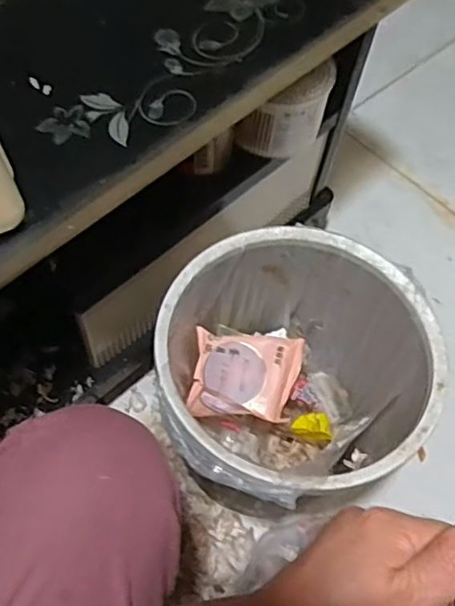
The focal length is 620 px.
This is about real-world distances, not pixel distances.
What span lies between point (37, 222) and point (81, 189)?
0.040 m

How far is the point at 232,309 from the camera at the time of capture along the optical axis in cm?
71.4

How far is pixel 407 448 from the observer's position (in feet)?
1.802

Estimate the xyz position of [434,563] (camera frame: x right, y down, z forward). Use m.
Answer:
(0.083, 0.109, 0.272)

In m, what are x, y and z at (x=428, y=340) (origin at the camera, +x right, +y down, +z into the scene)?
(0.178, 0.035, 0.600)

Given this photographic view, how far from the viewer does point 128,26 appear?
1.728 feet

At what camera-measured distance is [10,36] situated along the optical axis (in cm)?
50.9

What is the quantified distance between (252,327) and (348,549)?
1.554ft

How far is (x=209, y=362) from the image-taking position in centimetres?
65.8

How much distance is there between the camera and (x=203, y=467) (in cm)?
54.8

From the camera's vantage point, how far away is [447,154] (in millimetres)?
1106

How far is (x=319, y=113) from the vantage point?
0.669m

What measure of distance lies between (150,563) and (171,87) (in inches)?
13.92

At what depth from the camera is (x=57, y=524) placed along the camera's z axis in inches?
12.00

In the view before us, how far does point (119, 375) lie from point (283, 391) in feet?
0.815

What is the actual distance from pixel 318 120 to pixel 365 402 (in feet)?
1.015

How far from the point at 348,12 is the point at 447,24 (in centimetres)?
86.6

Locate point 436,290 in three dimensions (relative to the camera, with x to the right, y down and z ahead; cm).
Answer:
(29.4, -1.8, 96.1)
